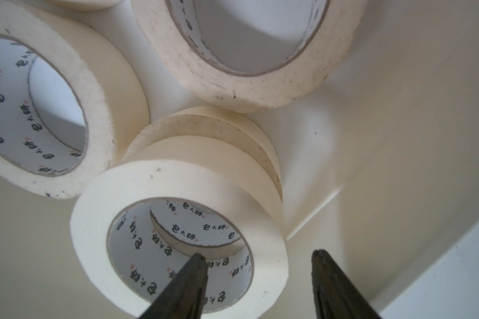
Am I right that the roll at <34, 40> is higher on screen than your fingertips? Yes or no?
Yes

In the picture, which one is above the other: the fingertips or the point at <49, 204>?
The point at <49, 204>

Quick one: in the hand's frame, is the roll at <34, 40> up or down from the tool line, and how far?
3.8in up

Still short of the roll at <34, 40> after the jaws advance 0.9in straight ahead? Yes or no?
Yes

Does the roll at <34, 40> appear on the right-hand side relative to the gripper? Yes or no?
No

